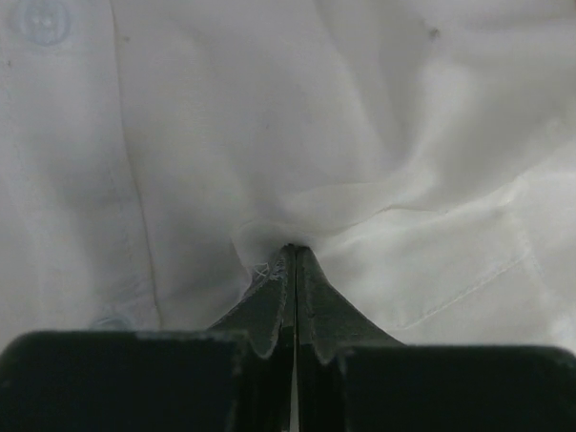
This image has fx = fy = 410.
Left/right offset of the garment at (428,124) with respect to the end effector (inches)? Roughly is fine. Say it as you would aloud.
right by two inches
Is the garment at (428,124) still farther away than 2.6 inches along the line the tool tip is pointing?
nope
